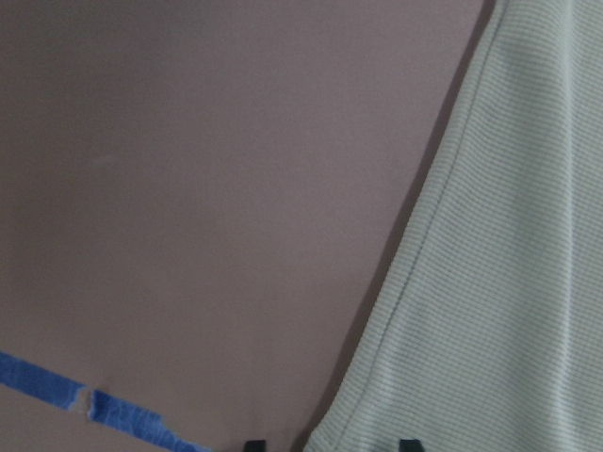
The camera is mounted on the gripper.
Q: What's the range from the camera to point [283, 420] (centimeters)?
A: 15.7
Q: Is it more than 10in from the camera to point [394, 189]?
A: No
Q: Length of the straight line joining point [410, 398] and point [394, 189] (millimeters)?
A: 78
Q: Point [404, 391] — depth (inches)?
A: 6.4
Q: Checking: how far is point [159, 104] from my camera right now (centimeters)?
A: 15.4
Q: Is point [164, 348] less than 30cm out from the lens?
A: Yes
